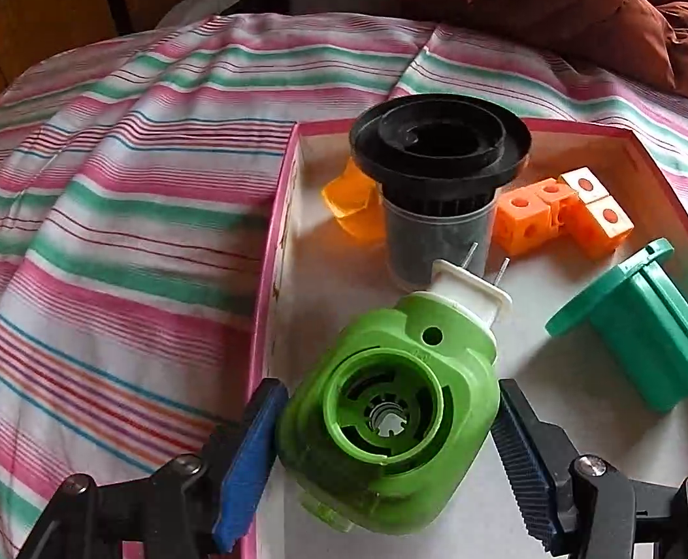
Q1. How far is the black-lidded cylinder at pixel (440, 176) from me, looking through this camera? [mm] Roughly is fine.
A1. 109mm

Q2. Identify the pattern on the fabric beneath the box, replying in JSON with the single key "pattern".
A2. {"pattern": "stripes"}

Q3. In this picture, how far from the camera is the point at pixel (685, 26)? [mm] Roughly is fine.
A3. 264mm

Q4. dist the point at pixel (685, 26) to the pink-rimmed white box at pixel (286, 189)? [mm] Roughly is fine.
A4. 494mm

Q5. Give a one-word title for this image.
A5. Gripping

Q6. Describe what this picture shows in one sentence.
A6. A gripper holds a green plug-in device with two metal prongs over a shallow pink-edged white box containing a black-topped container, orange cubes and a green plastic piece, all on a striped cloth.

